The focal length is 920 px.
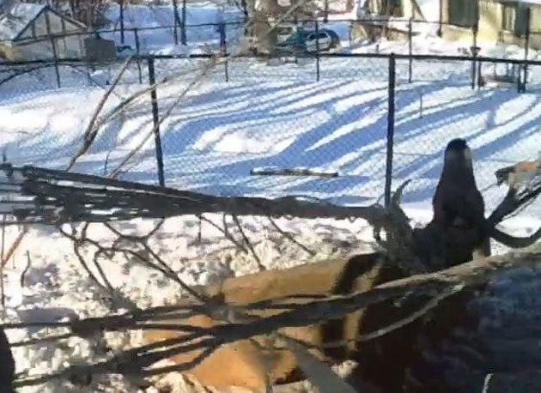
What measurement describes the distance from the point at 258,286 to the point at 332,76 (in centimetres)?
1260

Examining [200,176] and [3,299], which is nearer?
[3,299]

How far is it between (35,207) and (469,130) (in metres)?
10.3

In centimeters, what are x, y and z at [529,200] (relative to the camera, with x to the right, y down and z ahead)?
(90, 1, 318)

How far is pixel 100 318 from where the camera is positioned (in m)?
1.65

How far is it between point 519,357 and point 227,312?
6.61 ft

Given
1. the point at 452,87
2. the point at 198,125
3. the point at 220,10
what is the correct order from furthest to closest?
the point at 220,10 > the point at 452,87 > the point at 198,125

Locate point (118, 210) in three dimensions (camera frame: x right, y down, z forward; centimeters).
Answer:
(-45, 4, 273)

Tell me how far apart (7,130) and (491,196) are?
7417 mm

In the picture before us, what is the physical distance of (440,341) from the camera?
3.68 m

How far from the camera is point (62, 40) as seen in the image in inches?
861

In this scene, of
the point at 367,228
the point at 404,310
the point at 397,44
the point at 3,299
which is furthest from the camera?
the point at 397,44

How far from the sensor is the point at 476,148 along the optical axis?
37.3 ft

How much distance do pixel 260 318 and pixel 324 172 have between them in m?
8.50

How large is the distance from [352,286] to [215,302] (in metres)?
2.15

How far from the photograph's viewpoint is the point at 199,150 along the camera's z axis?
38.2 feet

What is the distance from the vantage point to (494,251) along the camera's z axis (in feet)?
18.2

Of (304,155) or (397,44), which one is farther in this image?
(397,44)

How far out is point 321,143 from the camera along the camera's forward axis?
11.7 m

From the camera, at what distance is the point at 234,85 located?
15.9 m

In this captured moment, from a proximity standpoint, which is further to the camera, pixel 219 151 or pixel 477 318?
pixel 219 151

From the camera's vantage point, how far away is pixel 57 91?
16.1 m

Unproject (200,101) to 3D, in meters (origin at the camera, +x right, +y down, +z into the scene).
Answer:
(-1.11, -1.50, 14.53)
